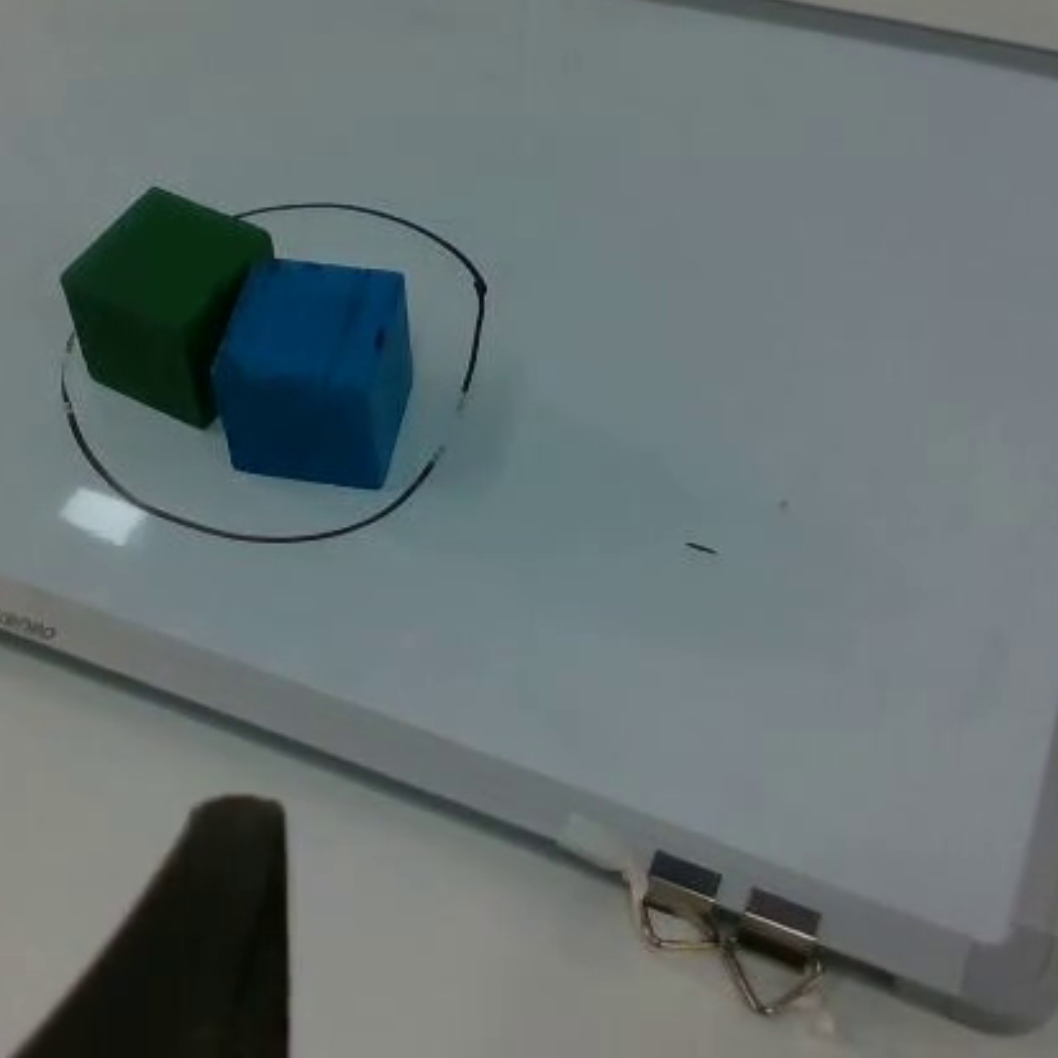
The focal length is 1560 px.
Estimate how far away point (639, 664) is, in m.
0.443
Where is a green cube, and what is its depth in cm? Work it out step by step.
Pixel: (154, 301)
Opposite edges: (120, 393), (191, 204)
Apparent span = √((191 − 120)² + (393 − 204)²) = 202 px
Physical span ≈ 6.6 cm
Depth = focal length × physical span / apparent span = 1560 × 6.6 / 202 = 51.0 cm
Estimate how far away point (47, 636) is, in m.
0.464
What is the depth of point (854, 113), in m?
0.597
